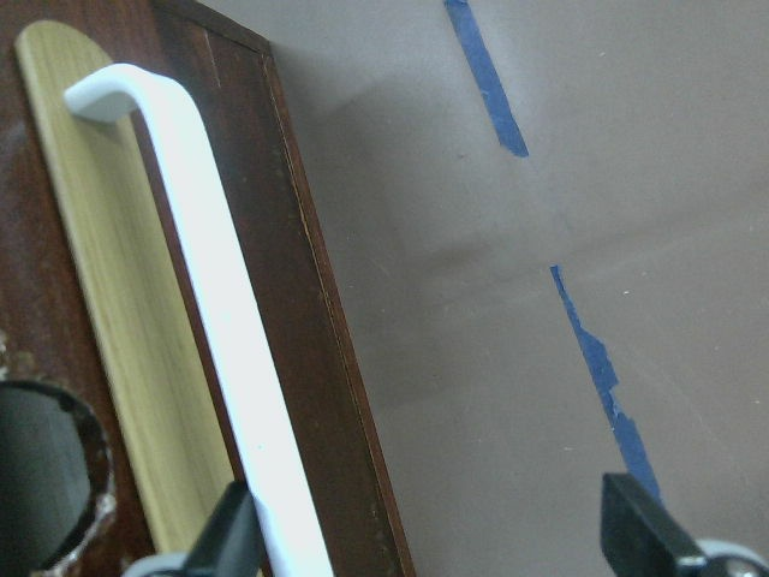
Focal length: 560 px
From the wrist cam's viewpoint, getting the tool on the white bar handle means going up.
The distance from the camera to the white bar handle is 15.0 centimetres.
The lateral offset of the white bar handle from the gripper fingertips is 8.5 centimetres to the left.
